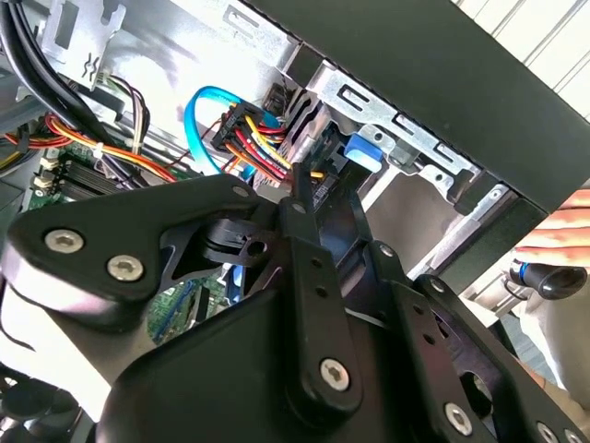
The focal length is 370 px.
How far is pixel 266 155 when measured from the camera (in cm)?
16.1

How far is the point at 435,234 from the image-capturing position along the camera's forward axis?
0.600 ft

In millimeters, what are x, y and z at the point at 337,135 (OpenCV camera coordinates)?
(19, -37, 159)

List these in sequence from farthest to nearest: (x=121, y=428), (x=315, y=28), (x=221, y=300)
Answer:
(x=221, y=300) > (x=315, y=28) > (x=121, y=428)

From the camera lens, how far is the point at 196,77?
11.25 inches

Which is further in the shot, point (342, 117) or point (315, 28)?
point (342, 117)

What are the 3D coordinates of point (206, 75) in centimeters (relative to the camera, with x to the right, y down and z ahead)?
(-6.9, -11.3, 28.6)

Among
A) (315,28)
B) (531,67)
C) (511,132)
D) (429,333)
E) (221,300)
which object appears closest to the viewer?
(429,333)

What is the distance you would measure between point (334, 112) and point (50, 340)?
0.407 ft

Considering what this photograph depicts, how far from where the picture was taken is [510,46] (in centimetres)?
28.7

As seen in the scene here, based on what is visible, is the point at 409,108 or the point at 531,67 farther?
the point at 531,67

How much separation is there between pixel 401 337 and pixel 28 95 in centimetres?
27.4

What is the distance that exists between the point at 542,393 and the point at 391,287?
0.044 meters

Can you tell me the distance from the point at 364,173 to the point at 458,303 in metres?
0.074

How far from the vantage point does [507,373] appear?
0.300 ft

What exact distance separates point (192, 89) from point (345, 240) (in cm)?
21.5

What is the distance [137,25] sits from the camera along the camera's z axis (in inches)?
10.45

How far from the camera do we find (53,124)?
0.214m

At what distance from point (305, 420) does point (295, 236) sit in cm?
5.0

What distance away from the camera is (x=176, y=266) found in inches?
4.05

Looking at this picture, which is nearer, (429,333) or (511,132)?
(429,333)

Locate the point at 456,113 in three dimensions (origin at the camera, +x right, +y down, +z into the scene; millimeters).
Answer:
(60, -39, 135)

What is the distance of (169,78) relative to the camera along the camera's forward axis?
28.6 centimetres
